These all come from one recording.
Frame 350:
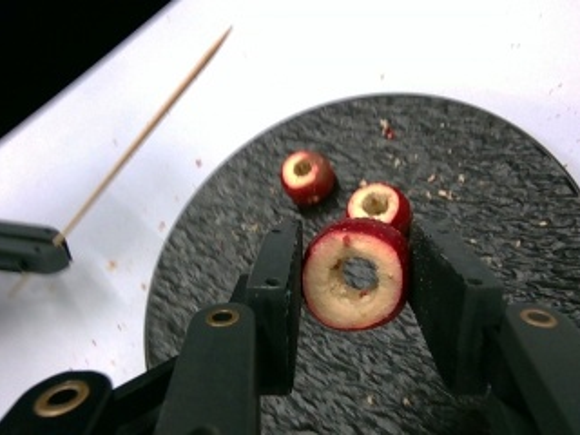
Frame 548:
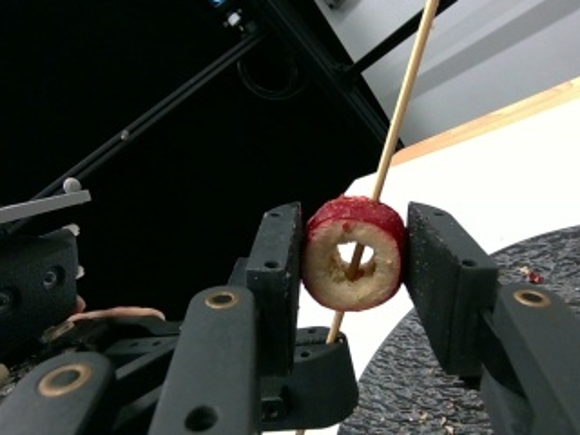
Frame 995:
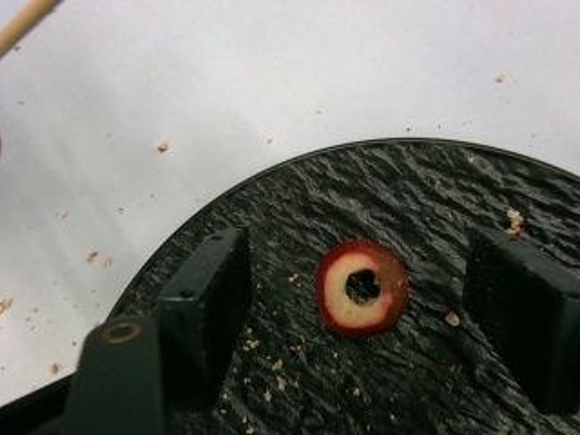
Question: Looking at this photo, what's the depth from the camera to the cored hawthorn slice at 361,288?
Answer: ~116 millimeters

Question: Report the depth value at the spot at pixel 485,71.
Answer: ~154 millimeters

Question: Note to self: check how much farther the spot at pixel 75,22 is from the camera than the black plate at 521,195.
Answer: ~92 millimeters

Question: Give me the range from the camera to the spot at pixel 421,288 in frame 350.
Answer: ~89 millimeters

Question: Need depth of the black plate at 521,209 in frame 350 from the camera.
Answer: ~163 millimeters

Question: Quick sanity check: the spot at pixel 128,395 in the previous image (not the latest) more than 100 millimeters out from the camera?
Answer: no

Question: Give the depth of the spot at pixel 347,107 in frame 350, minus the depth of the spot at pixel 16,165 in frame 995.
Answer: 41 millimeters

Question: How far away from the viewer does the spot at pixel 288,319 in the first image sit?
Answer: ~75 millimeters

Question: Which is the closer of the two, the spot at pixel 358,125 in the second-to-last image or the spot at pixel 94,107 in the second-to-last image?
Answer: the spot at pixel 94,107 in the second-to-last image

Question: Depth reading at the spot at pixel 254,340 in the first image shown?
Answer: ~62 millimeters

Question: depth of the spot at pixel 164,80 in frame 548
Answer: ~1305 millimeters

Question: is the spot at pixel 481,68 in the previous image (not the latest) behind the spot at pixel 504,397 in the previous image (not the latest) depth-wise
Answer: yes

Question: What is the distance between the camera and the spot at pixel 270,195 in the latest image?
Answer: ~137 millimeters

